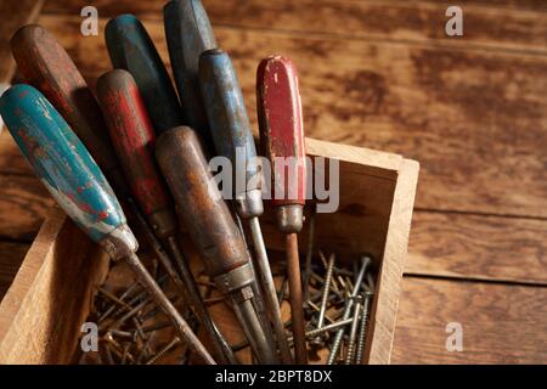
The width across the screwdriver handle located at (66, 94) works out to 0.03 m.
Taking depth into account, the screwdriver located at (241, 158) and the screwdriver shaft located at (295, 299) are 0.10 m apart.
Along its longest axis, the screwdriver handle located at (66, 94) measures 0.13 m.
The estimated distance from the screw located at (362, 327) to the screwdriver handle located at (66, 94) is 0.26 m.
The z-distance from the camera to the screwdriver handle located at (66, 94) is 0.76 m.
